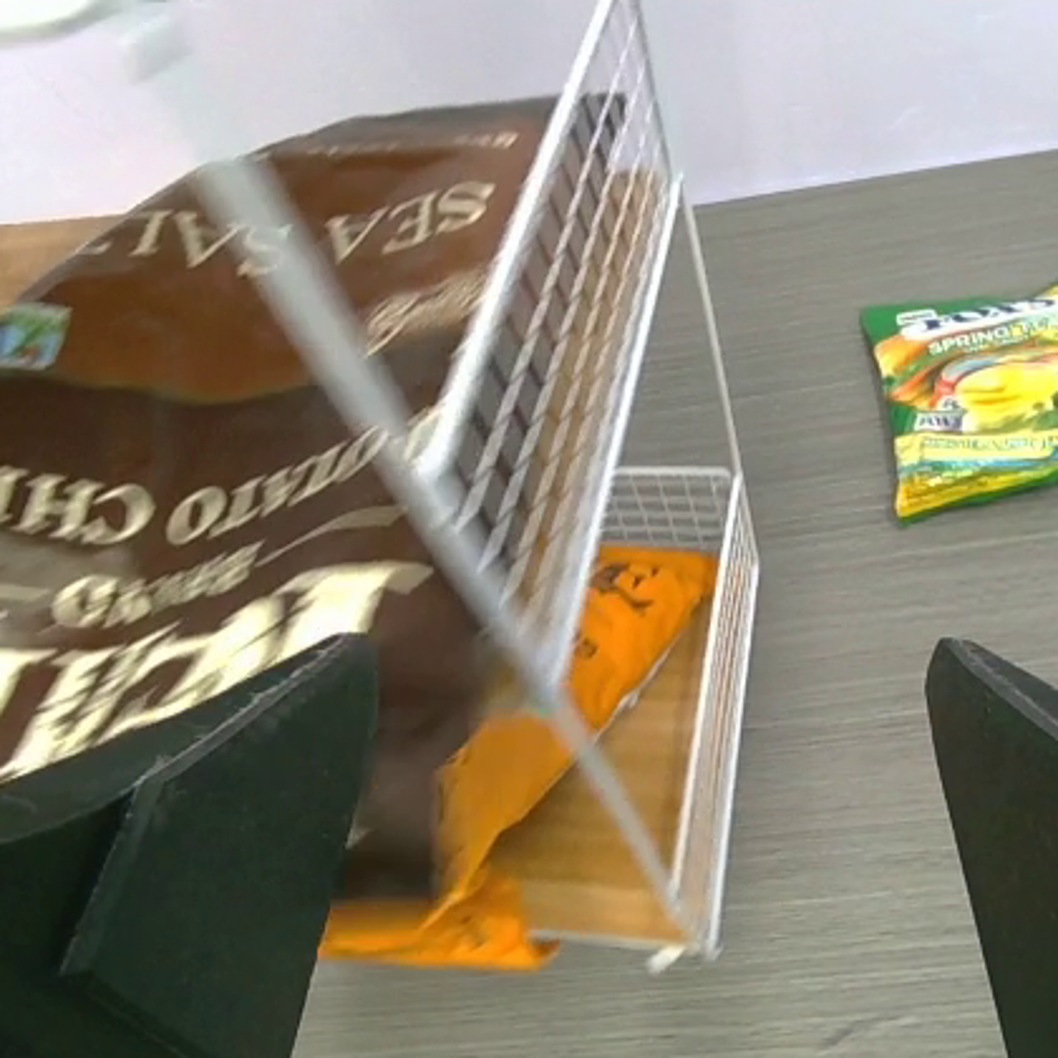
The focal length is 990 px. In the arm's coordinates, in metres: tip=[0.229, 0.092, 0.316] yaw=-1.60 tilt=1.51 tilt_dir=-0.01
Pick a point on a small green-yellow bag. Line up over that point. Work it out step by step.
Small green-yellow bag: at (988, 396)
Where the gripper would land: (798, 1037)
Error right in the image ≈ 0.123 m
Error up in the image ≈ 0.298 m
Image right, in the arm's axes = (cos(yaw), sin(yaw)) = (cos(-1.60), sin(-1.60)) = (-0.029, -1.000)
Image up, in the arm's axes = (-sin(yaw), cos(yaw)) = (1.000, -0.029)
Move = error right × image right + error up × image up = 0.123 × (-0.029, -1.000) + 0.298 × (1.000, -0.029) = (0.294, -0.132) m
Target = tip + move = (0.229, 0.092) + (0.294, -0.132) = (0.523, -0.040) m
Distance to move = √(0.294² + (-0.132)²) = 0.322 m
Lined up before moving (within 0.02 m)? 0.322 ≥ 0.02, so no
